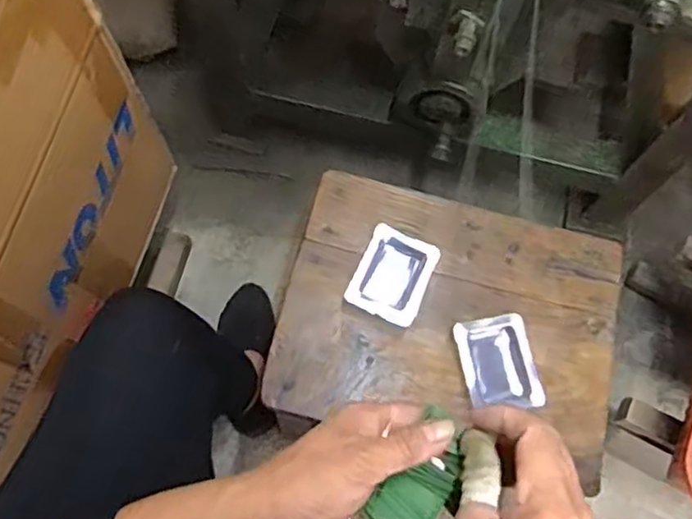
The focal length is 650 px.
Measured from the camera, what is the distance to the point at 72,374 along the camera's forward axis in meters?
0.589

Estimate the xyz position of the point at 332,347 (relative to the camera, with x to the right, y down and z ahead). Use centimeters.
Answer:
(-1.3, 8.3, 62.1)

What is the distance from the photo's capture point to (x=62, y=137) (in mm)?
577

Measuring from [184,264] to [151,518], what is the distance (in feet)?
2.592

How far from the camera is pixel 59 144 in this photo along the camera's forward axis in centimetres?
57.4

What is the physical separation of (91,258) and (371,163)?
1.907 ft

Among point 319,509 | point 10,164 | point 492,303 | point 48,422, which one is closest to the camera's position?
point 319,509

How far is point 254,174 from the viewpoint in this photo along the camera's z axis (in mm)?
1163

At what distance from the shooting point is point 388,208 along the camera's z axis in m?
0.669

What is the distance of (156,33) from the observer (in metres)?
1.142

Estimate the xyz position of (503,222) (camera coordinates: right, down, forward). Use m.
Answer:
(0.163, -0.039, 0.669)

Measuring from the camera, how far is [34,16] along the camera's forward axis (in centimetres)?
49.0

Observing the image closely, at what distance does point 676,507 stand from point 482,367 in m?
0.666

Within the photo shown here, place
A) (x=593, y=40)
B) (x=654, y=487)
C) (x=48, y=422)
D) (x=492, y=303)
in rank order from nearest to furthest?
(x=48, y=422), (x=492, y=303), (x=654, y=487), (x=593, y=40)

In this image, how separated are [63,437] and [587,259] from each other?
529 mm

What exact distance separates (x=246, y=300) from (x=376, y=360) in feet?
1.664

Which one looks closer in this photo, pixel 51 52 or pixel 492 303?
pixel 51 52

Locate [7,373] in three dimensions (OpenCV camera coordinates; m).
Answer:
(-0.300, 0.100, 0.582)

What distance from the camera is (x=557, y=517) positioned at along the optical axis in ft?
0.997

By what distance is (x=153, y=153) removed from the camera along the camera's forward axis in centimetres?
79.7

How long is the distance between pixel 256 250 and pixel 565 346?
0.614m

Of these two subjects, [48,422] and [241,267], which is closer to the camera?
[48,422]
